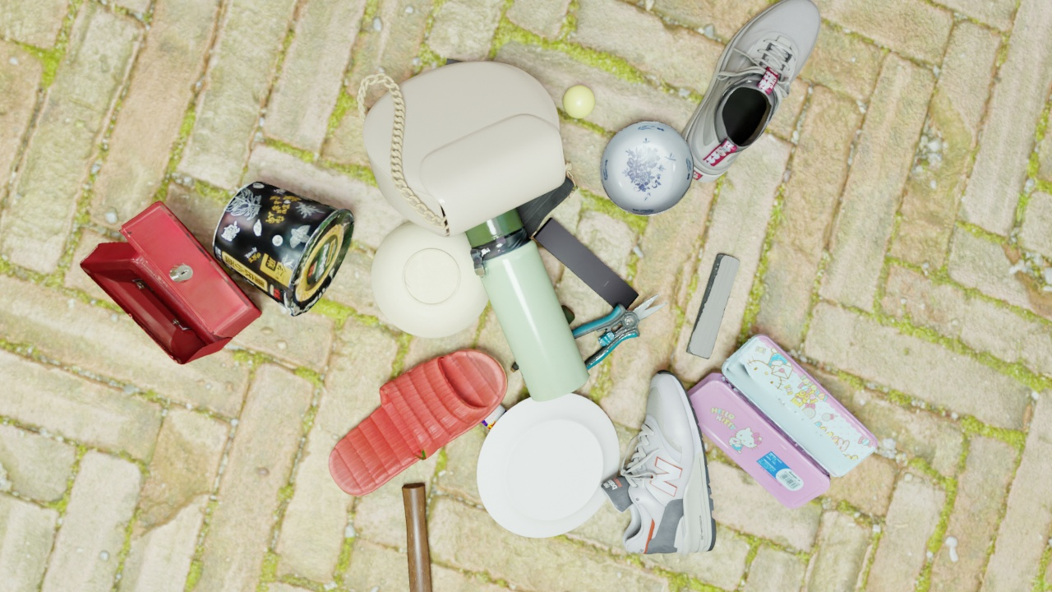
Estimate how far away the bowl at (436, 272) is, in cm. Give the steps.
Opposite edges: (371, 287), (484, 287)
Physical span across the view ≈ 13.5 cm
Span in the image = 484 − 371 = 113 px
Focal length ≈ 750 px
Depth = focal length × physical span / span in the image = 750 × 13.5 / 113 = 89.6 cm
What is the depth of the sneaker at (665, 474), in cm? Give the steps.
Opposite edges: (658, 373), (683, 554)
Physical span across the view ≈ 22.6 cm
Span in the image = √((683 − 658)² + (554 − 373)²) = 183 px
Depth = focal length × physical span / span in the image = 750 × 22.6 / 183 = 92.6 cm
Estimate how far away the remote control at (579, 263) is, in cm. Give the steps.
Opposite edges: (541, 226), (631, 304)
Physical span across the view ≈ 14.9 cm
Span in the image = √((631 − 541)² + (304 − 226)²) = 119 px
Depth = focal length × physical span / span in the image = 750 × 14.9 / 119 = 93.9 cm
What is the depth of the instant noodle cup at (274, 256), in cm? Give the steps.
Opposite edges: (223, 211), (337, 272)
Physical span across the view ≈ 14.7 cm
Span in the image = √((337 − 223)² + (272 − 211)²) = 129 px
Depth = focal length × physical span / span in the image = 750 × 14.7 / 129 = 85.5 cm
